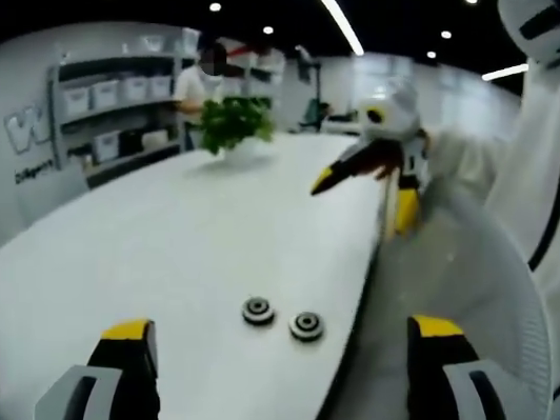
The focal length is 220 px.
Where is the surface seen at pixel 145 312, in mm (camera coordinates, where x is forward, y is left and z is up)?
(270, 205, -154)

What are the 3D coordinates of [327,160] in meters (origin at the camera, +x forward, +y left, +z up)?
(1.045, -0.231, 0.239)

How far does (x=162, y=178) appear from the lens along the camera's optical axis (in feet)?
2.906

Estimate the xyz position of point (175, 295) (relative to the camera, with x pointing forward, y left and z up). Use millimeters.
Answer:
(308, 166, -134)

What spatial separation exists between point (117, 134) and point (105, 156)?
257 mm

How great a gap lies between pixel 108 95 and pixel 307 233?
2.189 m

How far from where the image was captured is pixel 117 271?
1.139ft

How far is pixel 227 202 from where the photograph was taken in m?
0.623

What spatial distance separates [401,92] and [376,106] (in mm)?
40

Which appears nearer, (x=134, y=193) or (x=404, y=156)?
(x=404, y=156)

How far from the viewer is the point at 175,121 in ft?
8.943

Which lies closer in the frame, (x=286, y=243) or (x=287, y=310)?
(x=287, y=310)

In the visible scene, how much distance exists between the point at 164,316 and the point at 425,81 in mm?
5576

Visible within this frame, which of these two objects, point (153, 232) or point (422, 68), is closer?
point (153, 232)

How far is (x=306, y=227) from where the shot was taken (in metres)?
0.491

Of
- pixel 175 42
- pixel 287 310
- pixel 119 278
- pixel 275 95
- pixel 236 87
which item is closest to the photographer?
pixel 287 310

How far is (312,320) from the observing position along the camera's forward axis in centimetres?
25.3

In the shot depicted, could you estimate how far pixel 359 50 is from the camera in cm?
379.2

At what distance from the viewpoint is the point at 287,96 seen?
192.72 inches

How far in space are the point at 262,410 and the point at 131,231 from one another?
514 millimetres

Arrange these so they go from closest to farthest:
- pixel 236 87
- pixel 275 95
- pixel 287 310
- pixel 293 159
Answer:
1. pixel 287 310
2. pixel 293 159
3. pixel 236 87
4. pixel 275 95

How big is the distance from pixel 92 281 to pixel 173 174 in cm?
70.2

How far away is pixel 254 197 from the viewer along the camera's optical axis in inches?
25.56
